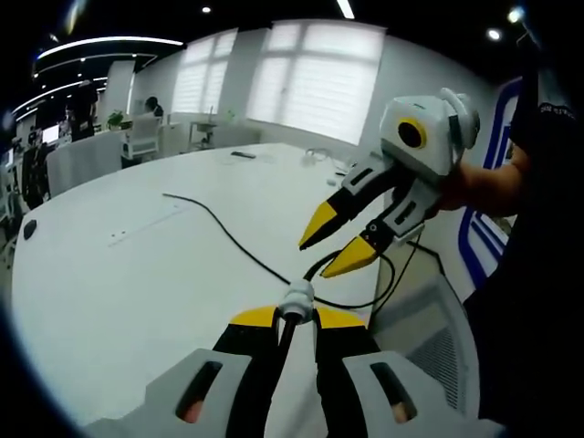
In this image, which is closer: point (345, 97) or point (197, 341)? point (197, 341)
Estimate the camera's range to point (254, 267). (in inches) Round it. 16 inches
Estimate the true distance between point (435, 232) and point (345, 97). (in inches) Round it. 82 inches
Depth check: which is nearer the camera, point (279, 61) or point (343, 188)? point (343, 188)
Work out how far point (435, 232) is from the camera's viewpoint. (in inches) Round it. 80 inches
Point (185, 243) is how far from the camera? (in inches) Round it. 16 inches
